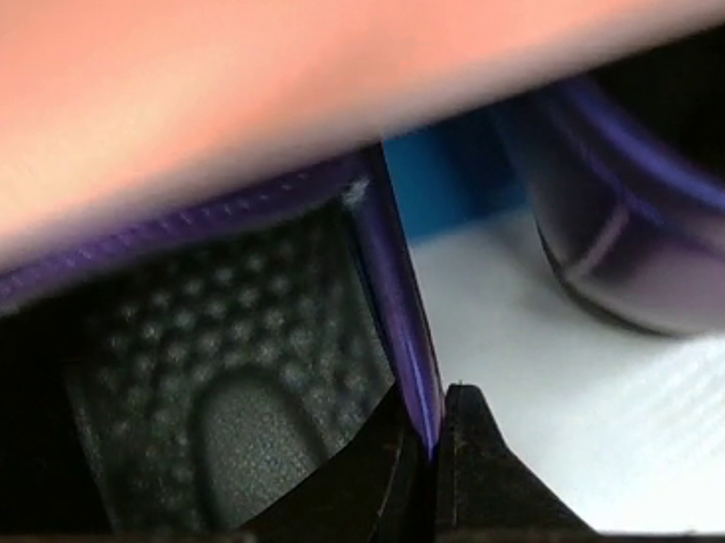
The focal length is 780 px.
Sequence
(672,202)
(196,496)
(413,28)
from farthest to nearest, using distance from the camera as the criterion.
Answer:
(196,496), (672,202), (413,28)

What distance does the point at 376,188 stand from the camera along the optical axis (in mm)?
120

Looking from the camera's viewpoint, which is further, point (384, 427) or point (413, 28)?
point (384, 427)

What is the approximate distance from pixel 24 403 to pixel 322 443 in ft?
0.194

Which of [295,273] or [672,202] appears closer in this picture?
[672,202]

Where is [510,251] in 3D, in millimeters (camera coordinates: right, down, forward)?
(42, -6, 218)

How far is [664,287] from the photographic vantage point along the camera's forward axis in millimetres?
126

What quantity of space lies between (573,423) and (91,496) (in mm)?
124

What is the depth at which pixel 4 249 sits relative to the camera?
0.318 feet

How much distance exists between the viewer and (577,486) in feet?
0.691

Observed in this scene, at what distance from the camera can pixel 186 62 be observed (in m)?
0.087

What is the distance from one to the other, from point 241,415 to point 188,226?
78mm

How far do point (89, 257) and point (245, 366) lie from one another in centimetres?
7.3

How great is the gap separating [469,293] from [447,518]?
0.470 ft

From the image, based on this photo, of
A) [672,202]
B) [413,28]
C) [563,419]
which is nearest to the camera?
[413,28]

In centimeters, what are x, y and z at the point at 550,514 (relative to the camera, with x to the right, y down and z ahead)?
(2.0, 2.6, 8.0)

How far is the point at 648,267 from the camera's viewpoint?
0.122 m

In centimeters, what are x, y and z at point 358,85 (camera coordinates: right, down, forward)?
(0.0, -2.0, 8.4)

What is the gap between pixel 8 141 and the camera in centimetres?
9.1

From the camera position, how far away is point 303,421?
0.170 metres

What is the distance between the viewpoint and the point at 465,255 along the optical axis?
8.69 inches

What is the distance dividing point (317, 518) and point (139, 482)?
0.334 feet

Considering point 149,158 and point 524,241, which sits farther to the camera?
point 524,241
